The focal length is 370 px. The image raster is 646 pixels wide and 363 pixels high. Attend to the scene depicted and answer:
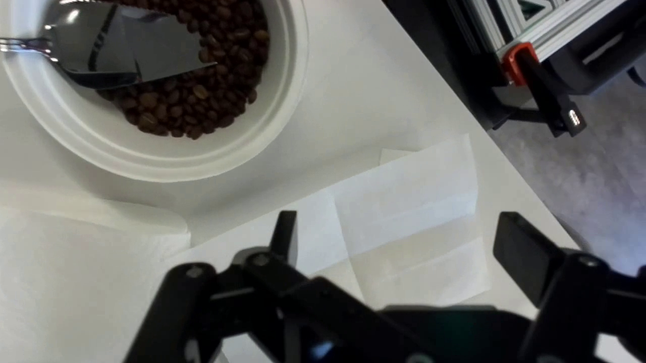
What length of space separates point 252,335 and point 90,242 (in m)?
0.192

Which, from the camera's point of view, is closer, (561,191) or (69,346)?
(69,346)

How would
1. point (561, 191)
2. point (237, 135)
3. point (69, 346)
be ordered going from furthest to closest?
point (561, 191) > point (69, 346) > point (237, 135)

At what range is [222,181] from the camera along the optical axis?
0.276 meters

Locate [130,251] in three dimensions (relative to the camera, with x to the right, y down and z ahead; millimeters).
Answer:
(-132, 46, 250)

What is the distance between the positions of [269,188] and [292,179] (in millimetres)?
19

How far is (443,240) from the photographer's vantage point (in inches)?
12.50

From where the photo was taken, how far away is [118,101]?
241mm

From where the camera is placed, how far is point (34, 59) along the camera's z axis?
0.654 feet

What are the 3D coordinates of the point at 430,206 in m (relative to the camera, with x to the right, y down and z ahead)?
(0.087, 0.019, 0.308)

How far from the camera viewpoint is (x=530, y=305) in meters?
0.356

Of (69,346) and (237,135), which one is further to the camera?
(69,346)

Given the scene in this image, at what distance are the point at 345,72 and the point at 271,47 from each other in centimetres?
6.1

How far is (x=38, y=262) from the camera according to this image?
9.88 inches

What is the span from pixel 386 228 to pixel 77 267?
0.228 m

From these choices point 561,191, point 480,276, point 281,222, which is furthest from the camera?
point 561,191

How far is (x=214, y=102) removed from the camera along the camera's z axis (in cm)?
25.0

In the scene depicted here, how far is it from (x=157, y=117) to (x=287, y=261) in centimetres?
16.8

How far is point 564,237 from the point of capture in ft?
1.137

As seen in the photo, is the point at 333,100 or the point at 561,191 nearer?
the point at 333,100

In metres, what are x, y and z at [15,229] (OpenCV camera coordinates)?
(-0.203, 0.031, 0.243)

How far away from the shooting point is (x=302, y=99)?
274 millimetres

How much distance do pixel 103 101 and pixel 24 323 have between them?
0.169m
